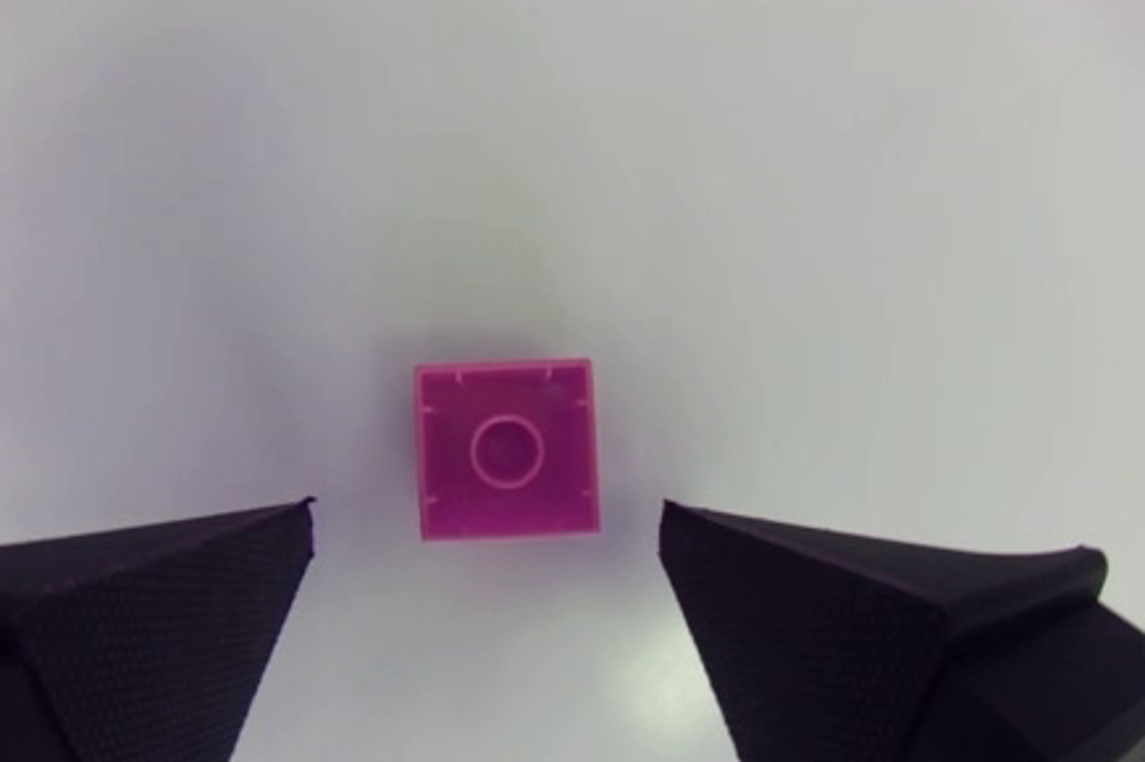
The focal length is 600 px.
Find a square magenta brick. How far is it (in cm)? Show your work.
Pixel: (502, 411)
Opposite edges: (419, 453), (595, 446)
Span in the image = sqrt((595 - 419)**2 + (453 - 446)**2) = 176 px
Real span ~ 3.2 cm
Depth = focal length * real span / span in the image = 600 * 3.2 / 176 = 10.9 cm
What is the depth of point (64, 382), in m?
0.129
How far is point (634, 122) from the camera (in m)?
0.136
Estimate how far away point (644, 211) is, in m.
0.134
